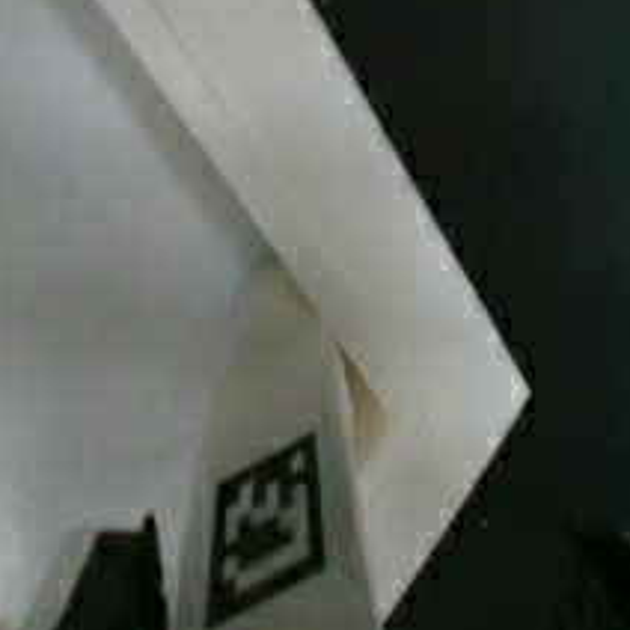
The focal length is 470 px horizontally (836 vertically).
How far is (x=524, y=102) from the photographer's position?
5.23 inches

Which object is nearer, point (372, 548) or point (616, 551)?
point (616, 551)

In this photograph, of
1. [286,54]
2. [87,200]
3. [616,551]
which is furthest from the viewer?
[87,200]

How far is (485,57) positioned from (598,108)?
0.120 ft

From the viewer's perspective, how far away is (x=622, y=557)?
2.93 inches

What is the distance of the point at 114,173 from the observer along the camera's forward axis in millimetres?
126

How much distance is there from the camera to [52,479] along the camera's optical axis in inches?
5.78

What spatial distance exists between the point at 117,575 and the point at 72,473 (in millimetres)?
86

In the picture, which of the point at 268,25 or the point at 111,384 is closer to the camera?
the point at 268,25

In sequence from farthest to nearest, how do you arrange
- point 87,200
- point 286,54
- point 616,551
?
point 87,200 > point 286,54 > point 616,551

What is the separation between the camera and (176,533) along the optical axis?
0.510 ft

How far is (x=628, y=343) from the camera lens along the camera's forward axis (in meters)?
0.157

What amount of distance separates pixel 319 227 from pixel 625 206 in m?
0.103

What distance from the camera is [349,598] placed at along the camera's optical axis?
2.71 inches

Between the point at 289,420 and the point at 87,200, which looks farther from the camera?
the point at 87,200

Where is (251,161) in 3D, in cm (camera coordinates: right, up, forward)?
(-1.4, 1.9, 10.1)

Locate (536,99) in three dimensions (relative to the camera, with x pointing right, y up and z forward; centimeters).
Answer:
(6.3, 3.5, 13.3)

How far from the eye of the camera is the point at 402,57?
12.7 centimetres

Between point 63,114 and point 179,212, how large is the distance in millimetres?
31

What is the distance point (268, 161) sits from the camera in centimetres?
10.2

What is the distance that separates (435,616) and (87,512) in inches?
4.96

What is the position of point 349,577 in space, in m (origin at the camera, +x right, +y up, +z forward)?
(0.005, -0.022, 0.071)

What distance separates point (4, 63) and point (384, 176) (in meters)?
0.094
